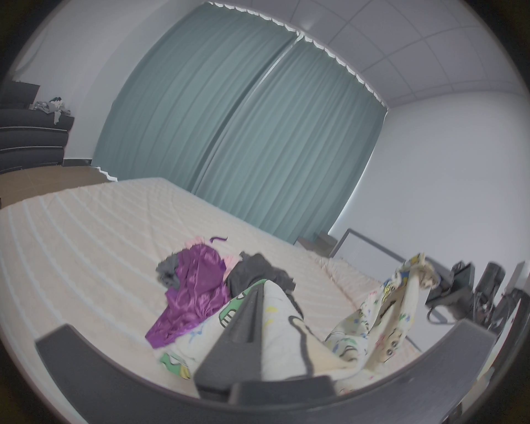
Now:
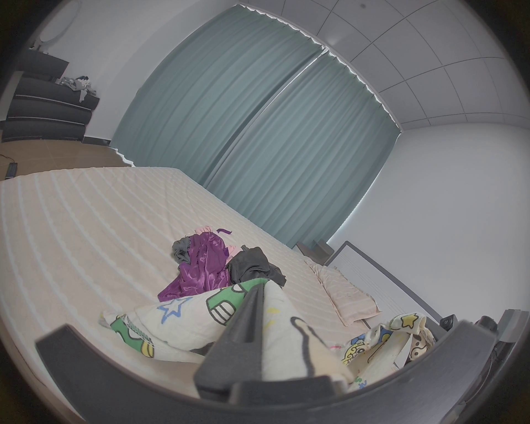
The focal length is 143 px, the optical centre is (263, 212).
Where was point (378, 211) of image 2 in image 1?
[377, 193]
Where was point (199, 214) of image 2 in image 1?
[189, 223]
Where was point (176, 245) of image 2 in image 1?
[161, 267]
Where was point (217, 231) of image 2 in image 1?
[210, 240]
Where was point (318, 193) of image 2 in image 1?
[313, 183]
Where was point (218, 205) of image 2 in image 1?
[209, 211]
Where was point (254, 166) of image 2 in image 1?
[242, 164]
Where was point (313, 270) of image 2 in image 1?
[319, 265]
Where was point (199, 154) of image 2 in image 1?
[183, 160]
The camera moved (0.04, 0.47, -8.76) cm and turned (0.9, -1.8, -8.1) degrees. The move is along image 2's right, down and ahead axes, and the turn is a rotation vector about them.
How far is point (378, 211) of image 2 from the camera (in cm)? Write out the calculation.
Match in image 1: (377, 193)
Lens distortion: too large to triangulate
Depth by eye ≈ 140.0 cm
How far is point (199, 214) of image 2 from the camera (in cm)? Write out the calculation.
Match in image 1: (189, 223)
Lens distortion: too large to triangulate
Depth by eye ≈ 78.4 cm
